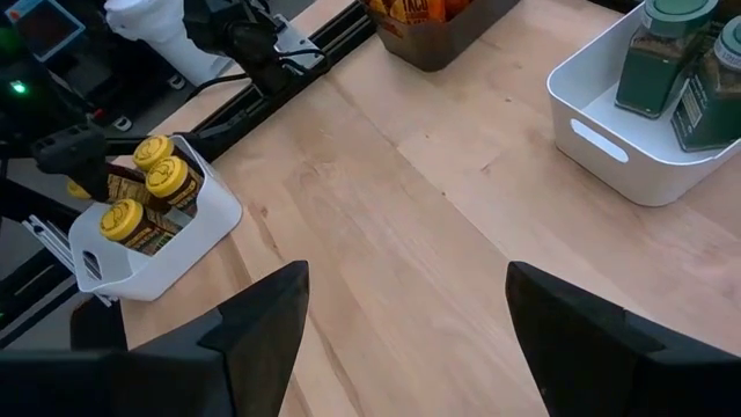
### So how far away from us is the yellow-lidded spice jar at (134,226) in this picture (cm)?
41.7cm

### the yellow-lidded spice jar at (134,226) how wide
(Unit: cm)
4.9cm

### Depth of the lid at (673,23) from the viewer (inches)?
11.0in

